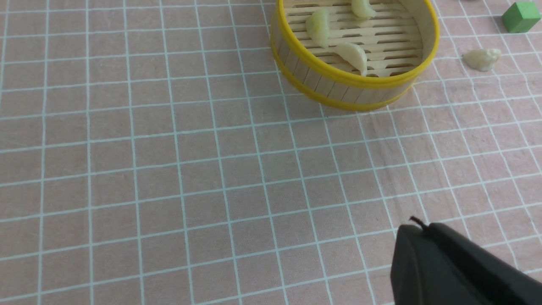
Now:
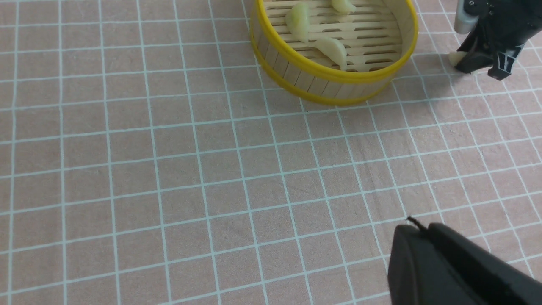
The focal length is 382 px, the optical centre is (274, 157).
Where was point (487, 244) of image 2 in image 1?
[511, 251]
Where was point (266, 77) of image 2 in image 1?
[287, 83]
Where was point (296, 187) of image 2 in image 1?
[316, 192]
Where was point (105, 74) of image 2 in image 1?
[130, 81]
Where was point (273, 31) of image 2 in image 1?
[293, 36]
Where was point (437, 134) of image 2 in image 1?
[459, 139]
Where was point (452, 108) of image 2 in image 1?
[474, 112]
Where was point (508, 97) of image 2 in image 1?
[532, 101]
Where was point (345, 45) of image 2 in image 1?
[366, 50]
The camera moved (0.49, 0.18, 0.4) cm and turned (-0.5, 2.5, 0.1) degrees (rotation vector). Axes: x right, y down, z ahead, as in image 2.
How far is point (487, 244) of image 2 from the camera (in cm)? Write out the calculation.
In image 1: (511, 251)
Lens distortion: small
Corrected for the turn = (511, 251) rotated by (0.5, -2.5, -0.1) degrees = (488, 245)
Shift in x = 488 - 487 = 1 px, too small to triangulate
Depth ≈ 50.5 cm
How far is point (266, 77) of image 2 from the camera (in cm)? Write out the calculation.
In image 1: (287, 83)
Lens distortion: small
Corrected for the turn = (287, 83) rotated by (0.5, -2.5, -0.1) degrees = (270, 80)
Shift in x = 270 - 266 = 4 px, too small to triangulate
Depth ≈ 53.2 cm
